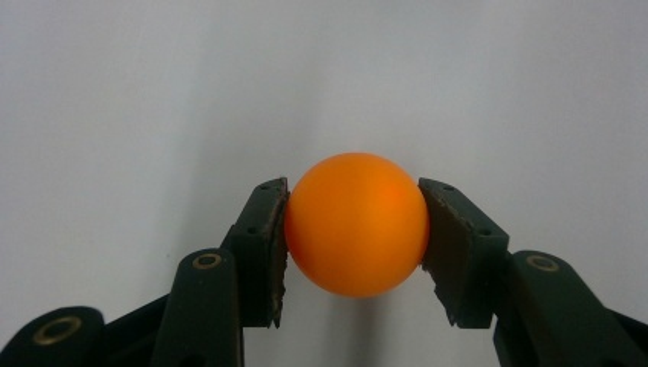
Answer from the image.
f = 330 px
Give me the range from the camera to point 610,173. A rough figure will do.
14 cm
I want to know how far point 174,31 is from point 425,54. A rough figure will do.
14 cm
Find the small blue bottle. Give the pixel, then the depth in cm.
I can't tell, because I don't see any small blue bottle.
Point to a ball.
355,225
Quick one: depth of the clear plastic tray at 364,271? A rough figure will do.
No clear plastic tray in view, so I can't say.
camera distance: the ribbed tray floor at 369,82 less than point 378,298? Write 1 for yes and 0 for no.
This photo doesn't show any ribbed tray floor.
